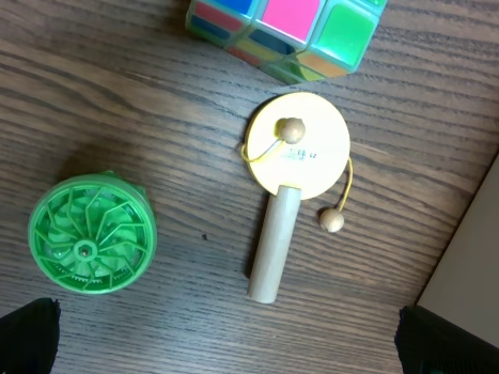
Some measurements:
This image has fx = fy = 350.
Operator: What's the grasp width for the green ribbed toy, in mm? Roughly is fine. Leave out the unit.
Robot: 50
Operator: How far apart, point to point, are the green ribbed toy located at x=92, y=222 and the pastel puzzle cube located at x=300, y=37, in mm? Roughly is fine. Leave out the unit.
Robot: 104
